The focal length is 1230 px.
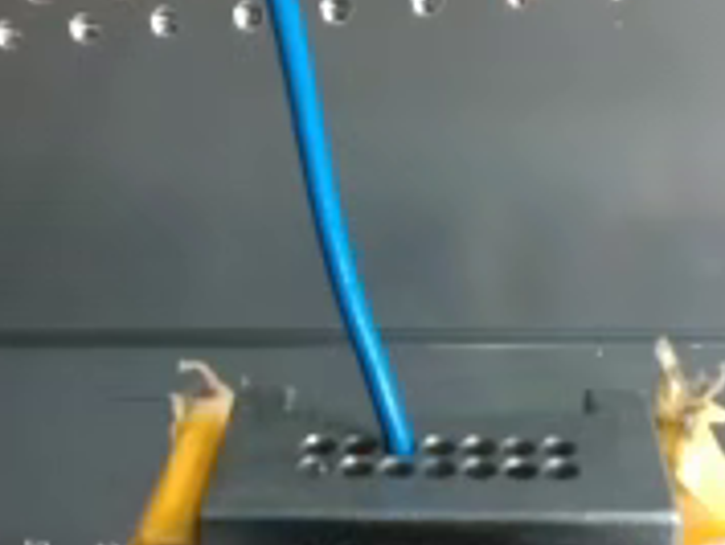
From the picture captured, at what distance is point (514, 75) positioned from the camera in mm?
279

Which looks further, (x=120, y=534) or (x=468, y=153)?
(x=120, y=534)

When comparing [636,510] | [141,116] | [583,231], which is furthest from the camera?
[141,116]

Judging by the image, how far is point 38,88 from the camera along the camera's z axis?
321mm

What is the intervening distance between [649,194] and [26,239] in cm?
16.0

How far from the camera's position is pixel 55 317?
32.8 centimetres

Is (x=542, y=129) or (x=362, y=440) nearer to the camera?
(x=362, y=440)

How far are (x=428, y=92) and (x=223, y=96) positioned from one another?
5.1 cm

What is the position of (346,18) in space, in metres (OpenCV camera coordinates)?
(-0.003, -0.058, 0.292)

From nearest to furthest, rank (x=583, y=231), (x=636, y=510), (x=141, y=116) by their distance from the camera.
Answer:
(x=636, y=510) < (x=583, y=231) < (x=141, y=116)

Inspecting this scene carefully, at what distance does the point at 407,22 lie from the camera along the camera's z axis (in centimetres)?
28.6

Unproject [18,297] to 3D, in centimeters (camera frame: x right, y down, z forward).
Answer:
(-9.0, 0.7, 33.1)

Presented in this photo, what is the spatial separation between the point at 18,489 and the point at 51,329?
1.82 inches

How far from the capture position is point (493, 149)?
0.282 meters

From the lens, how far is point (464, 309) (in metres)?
0.289

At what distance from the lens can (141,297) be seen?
318mm

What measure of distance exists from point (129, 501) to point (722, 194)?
171 mm

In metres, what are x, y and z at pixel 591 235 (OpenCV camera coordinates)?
(0.052, -0.008, 0.276)

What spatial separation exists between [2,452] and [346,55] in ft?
0.471

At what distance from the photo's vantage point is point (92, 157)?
0.318 metres

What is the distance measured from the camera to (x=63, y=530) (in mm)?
334

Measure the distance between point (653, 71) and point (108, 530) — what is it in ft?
0.599
